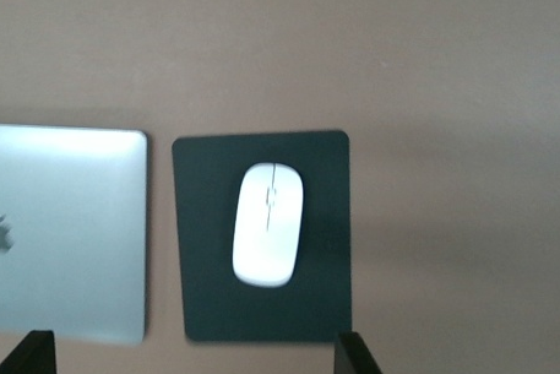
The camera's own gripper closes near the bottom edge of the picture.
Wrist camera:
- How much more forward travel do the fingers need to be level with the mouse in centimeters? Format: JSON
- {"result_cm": 27.4}
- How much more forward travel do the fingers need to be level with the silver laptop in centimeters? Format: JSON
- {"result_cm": 30.4}
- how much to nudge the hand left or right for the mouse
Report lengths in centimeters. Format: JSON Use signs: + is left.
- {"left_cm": -5.0}
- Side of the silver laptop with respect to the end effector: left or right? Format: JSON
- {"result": "left"}
